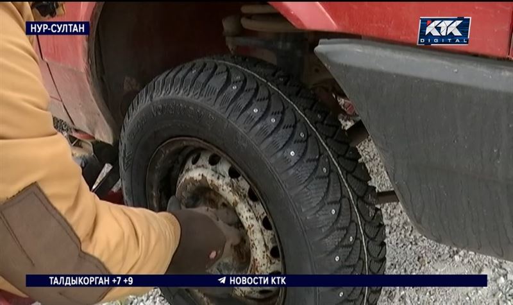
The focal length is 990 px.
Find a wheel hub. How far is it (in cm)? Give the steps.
Position in the image: (238, 213)
Endpoints: (197, 153), (276, 296)
Span in the image = sqrt((276 - 197)**2 + (296 - 153)**2) = 163 px
Physical span ~ 31.2 cm
Depth = focal length * physical span / span in the image = 990 * 31.2 / 163 = 189.5 cm
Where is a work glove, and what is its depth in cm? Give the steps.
Position in the image: (202, 237)
Endpoints: (182, 273), (217, 210)
Span in the image = sqrt((217 - 182)**2 + (273 - 210)**2) = 72 px
Physical span ~ 13.6 cm
Depth = focal length * physical span / span in the image = 990 * 13.6 / 72 = 187.0 cm
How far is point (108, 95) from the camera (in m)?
2.014
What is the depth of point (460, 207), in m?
1.530
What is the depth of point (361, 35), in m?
1.507
